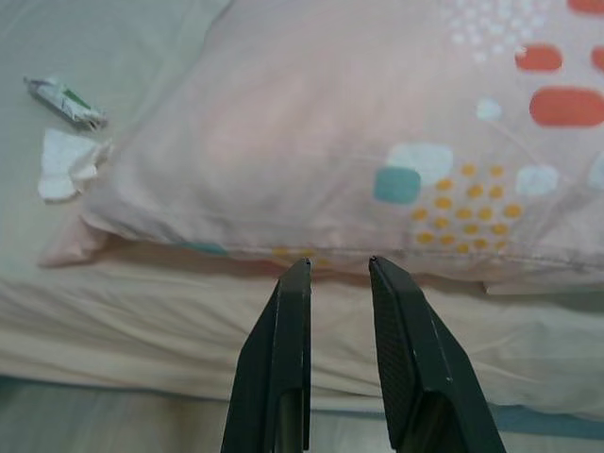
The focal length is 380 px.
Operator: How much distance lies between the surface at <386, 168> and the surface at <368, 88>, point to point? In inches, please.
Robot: around 2.0 in
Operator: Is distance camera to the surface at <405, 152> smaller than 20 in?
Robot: yes
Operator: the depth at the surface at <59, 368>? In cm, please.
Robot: around 38.7 cm
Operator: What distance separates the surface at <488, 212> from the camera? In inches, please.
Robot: around 8.4 in
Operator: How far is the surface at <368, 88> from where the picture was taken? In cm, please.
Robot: around 23.0 cm
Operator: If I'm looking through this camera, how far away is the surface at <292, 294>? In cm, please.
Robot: around 8.6 cm
